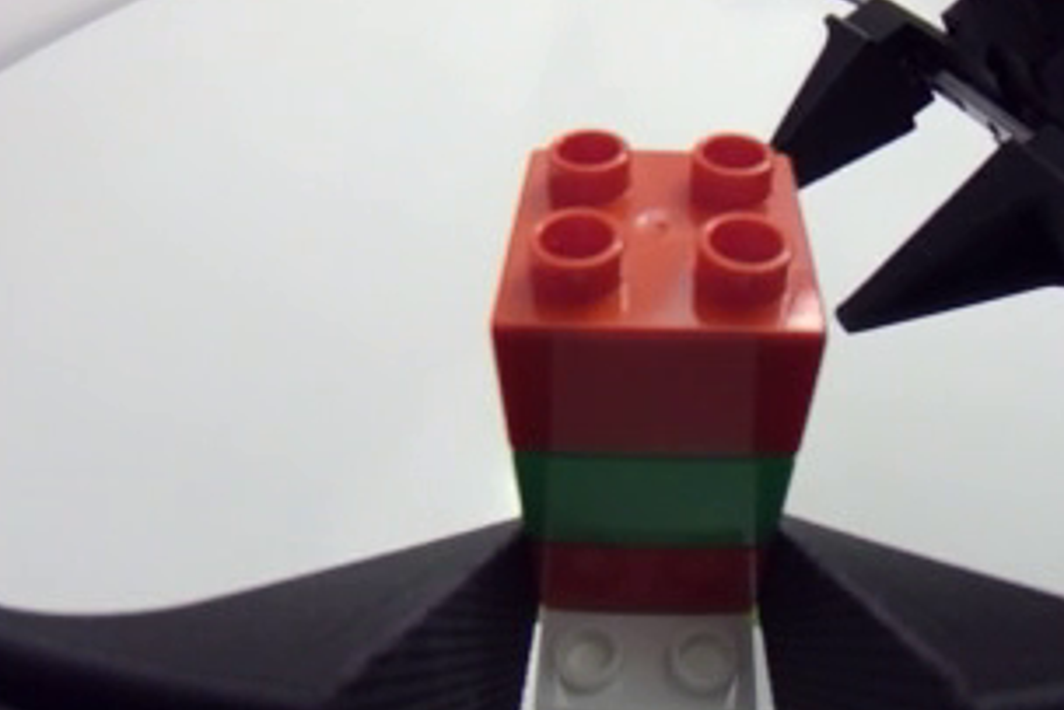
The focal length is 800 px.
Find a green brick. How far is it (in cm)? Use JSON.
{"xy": [673, 501], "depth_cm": 9.1}
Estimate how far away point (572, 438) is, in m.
0.083
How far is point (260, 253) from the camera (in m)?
0.386
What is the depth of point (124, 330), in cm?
32.8
